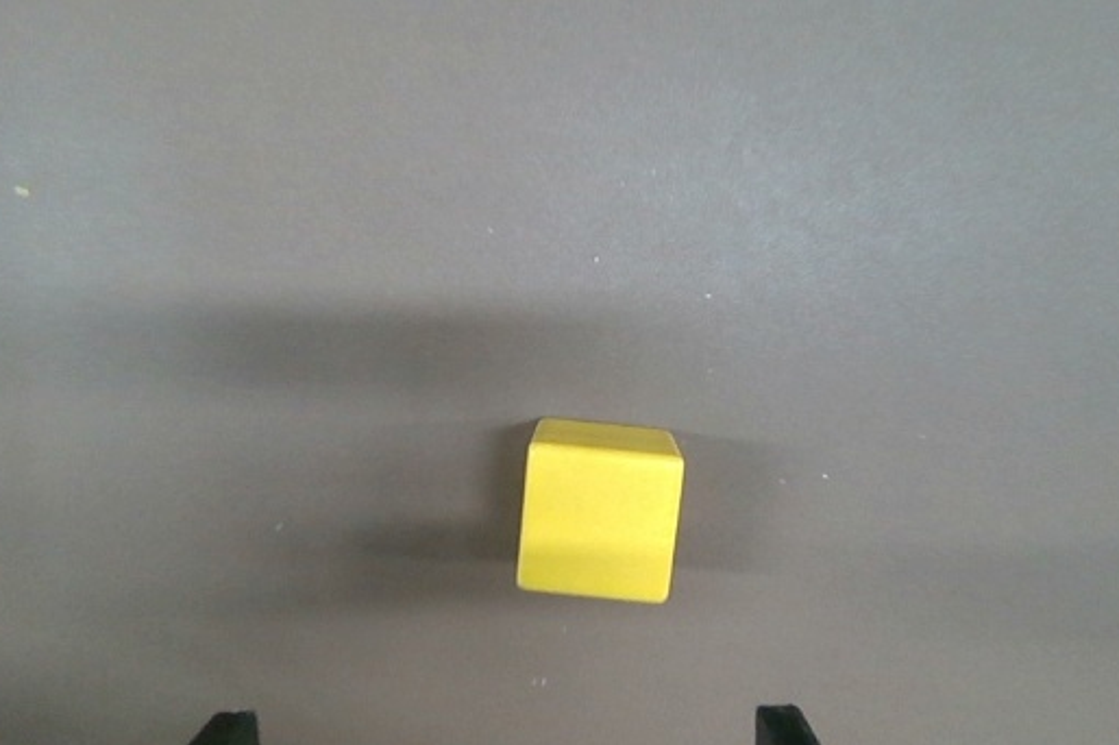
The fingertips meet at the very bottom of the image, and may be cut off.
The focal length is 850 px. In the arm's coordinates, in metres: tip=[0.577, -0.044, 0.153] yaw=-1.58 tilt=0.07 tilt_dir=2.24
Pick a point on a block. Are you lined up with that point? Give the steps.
Block: pixel (604, 508)
Going straight down, the gripper lands at: (546, 548)
Error right in the image: about 0.019 m
Error up in the image: about 0.013 m
Image right, in the arm's axes = (cos(yaw), sin(yaw)) = (cos(-1.58), sin(-1.58)) = (-0.009, -1.000)
Image up, in the arm's axes = (-sin(yaw), cos(yaw)) = (1.000, -0.009)
Move = error right * image right + error up * image up = 0.019 * (-0.009, -1.000) + 0.013 * (1.000, -0.009) = (0.013, -0.019) m
New position = tip + move = (0.577, -0.044) + (0.013, -0.019) = (0.590, -0.063) m
Distance to move = sqrt(0.013^2 + (-0.019)^2) = 0.023 m
Lined up (within 0.02 m)? 0.023 >= 0.02, so no
